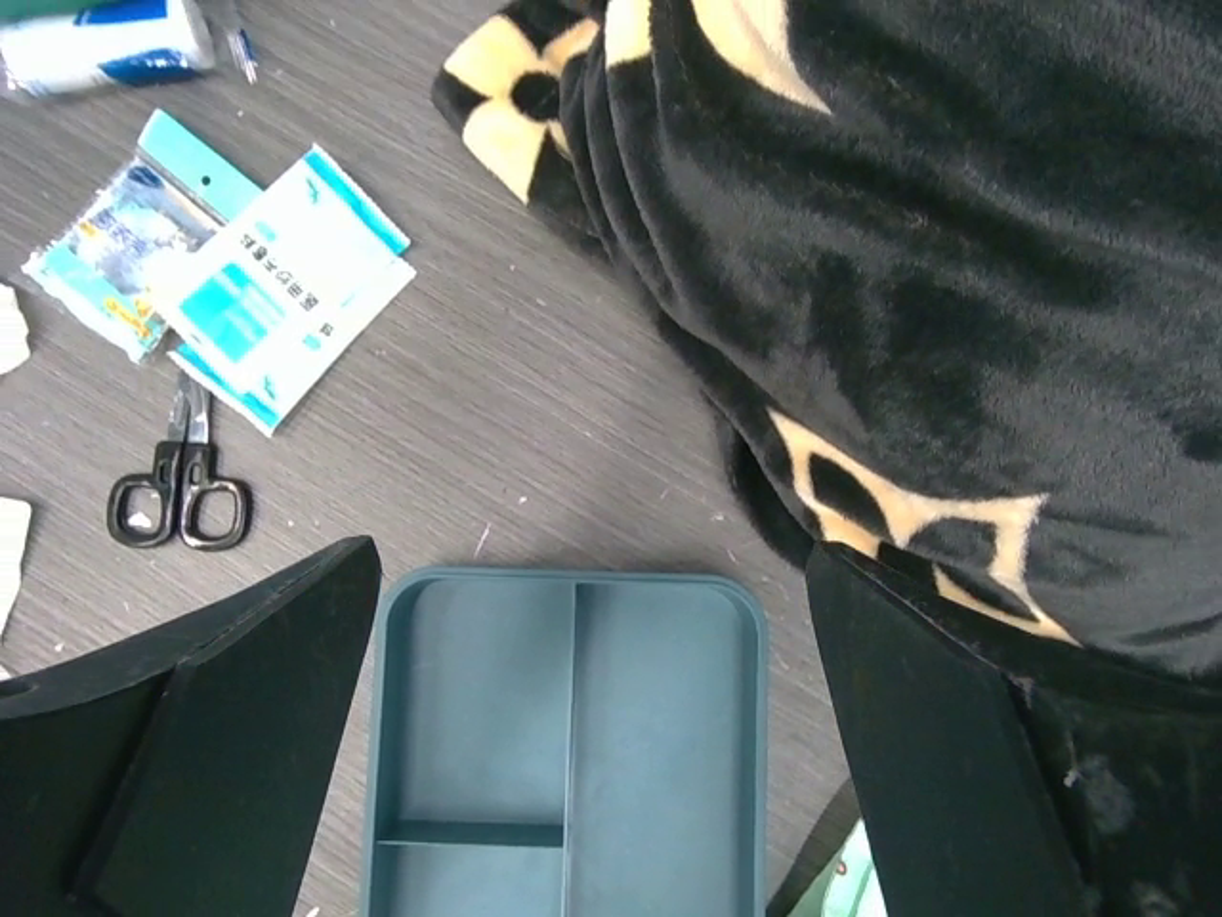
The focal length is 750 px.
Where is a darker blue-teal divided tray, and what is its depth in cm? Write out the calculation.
Location: (566, 746)
Opposite edges: (371, 742), (764, 747)
Size in the image = sqrt((764 - 371)**2 + (747 - 742)**2) = 393 px
True size ~ 15.6 cm
Depth = focal length * true size / size in the image = 750 * 15.6 / 393 = 29.8 cm
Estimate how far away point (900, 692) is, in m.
0.10
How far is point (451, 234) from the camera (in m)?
0.35
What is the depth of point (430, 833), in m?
0.30
